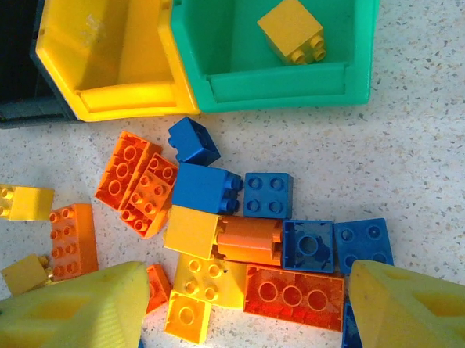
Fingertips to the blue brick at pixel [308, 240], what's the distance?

115 millimetres.

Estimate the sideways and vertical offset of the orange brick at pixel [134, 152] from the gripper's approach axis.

97 millimetres left, then 37 millimetres down.

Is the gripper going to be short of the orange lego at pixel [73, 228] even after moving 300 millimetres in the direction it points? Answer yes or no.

No.

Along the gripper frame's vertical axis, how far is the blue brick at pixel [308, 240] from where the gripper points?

61 millimetres down.

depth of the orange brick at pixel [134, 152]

266 millimetres.

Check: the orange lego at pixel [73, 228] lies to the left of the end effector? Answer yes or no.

Yes.

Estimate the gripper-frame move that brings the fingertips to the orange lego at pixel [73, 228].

153 millimetres left, then 99 millimetres down, then 147 millimetres forward.

